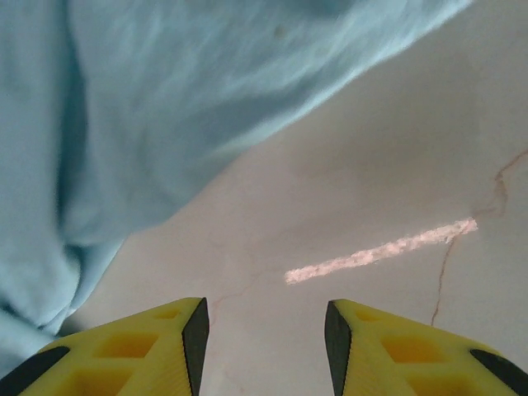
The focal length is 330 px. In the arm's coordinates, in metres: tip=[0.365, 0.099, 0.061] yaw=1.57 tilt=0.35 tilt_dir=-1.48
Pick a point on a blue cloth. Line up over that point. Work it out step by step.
Blue cloth: pixel (130, 98)
Going straight down, the gripper lands at: (305, 230)
Offset right in the image ≈ -0.075 m
Offset up in the image ≈ 0.047 m
Image right, in the arm's axes = (cos(yaw), sin(yaw)) = (cos(1.57), sin(1.57)) = (0.001, 1.000)
Image up, in the arm's axes = (-sin(yaw), cos(yaw)) = (-1.000, 0.001)
Move = offset right * image right + offset up * image up = -0.075 * (0.001, 1.000) + 0.047 * (-1.000, 0.001) = (-0.047, -0.075) m
Goal = tip + move = (0.365, 0.099) + (-0.047, -0.075) = (0.318, 0.024) m
Length of the move = sqrt((-0.047)^2 + (-0.075)^2) = 0.089 m
Lined up to begin with (within 0.02 m)? 0.089 >= 0.02, so no
